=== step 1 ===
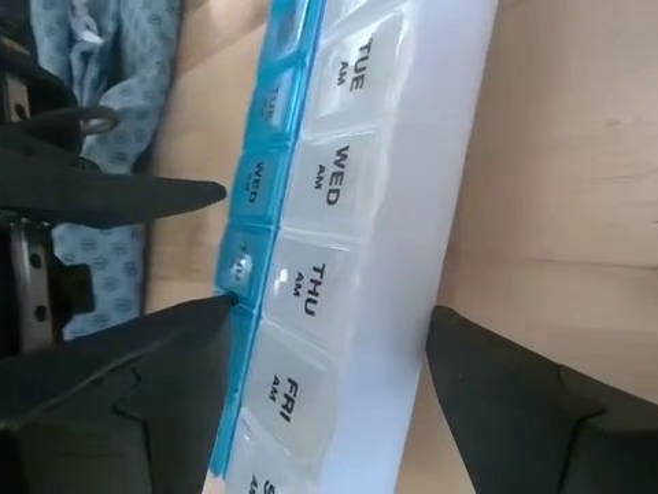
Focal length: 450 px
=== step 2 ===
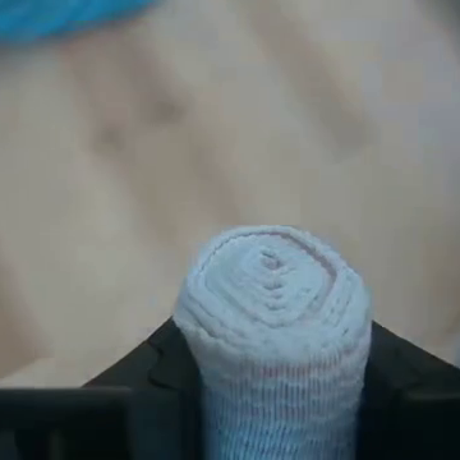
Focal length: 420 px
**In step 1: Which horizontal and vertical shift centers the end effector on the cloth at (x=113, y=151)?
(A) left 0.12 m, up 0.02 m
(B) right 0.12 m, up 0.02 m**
(A) left 0.12 m, up 0.02 m

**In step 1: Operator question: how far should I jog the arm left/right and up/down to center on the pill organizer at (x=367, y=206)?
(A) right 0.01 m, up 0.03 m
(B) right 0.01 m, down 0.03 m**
(A) right 0.01 m, up 0.03 m

